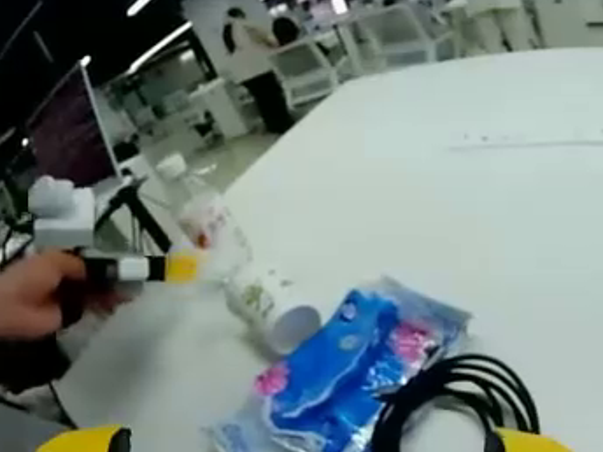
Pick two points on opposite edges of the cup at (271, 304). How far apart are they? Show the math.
Actual size ≈ 5.2 cm
Opposite edges: (251, 325), (292, 284)
Apparent size = √((292 - 251)² + (325 - 284)²) = 58 px
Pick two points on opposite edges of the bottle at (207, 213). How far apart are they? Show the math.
Actual size ≈ 5.6 cm
Opposite edges: (181, 225), (224, 206)
Apparent size = √((224 - 181)² + (225 - 206)²) = 47 px
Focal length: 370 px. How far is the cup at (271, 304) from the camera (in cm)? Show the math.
Depth = focal length × actual size / apparent size = 370 × 5.2 / 58 = 33.2 cm
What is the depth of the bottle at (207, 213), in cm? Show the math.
Depth = focal length × actual size / apparent size = 370 × 5.6 / 47 = 44.1 cm
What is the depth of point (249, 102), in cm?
358.7
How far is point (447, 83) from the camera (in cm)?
76.9
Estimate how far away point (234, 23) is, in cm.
272.6
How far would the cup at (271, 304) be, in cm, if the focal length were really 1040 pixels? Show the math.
Depth = focal length × actual size / apparent size = 1040 × 5.2 / 58 = 93.2 cm
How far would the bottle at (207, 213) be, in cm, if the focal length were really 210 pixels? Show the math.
Depth = focal length × actual size / apparent size = 210 × 5.6 / 47 = 25.0 cm
